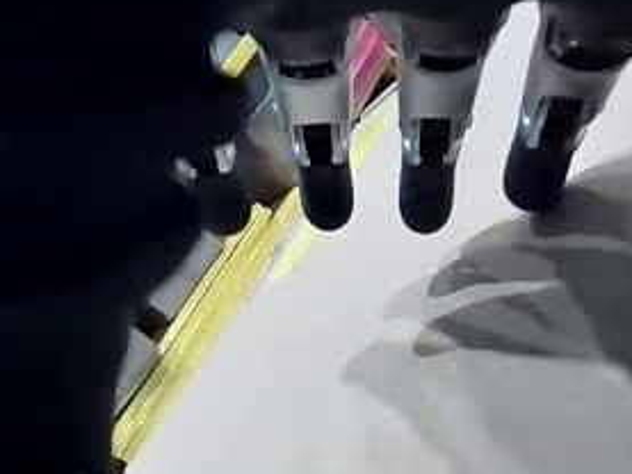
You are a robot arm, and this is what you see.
In this image, the depth of pixel (521, 338) is roughly 13.1 cm.
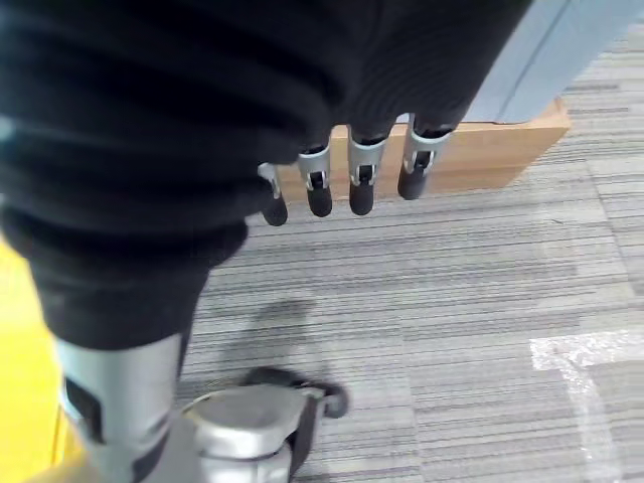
In this image, the depth of pixel (73, 126) is roughly 5.3 cm.
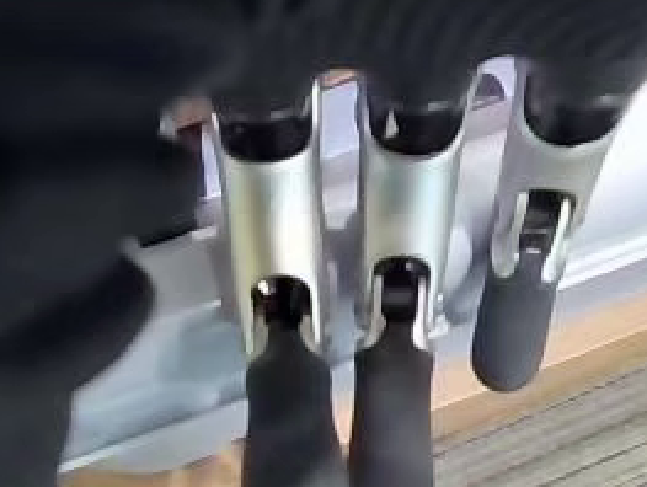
In this image, the depth of pixel (264, 456) is roughly 11.9 cm.
